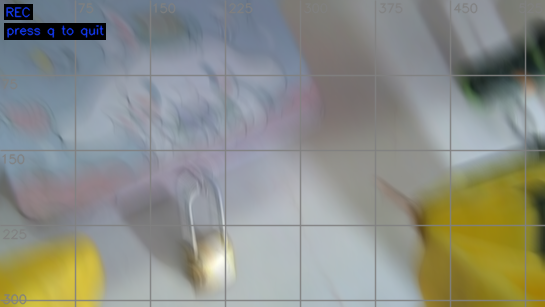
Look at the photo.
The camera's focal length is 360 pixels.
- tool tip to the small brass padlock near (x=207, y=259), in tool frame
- left: 1.2 inches, down: 4.0 inches and forward: 3.8 inches
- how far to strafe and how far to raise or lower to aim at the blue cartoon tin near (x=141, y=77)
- left: 2.3 inches and up: 0.5 inches
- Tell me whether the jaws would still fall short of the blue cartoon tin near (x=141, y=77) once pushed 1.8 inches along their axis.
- yes
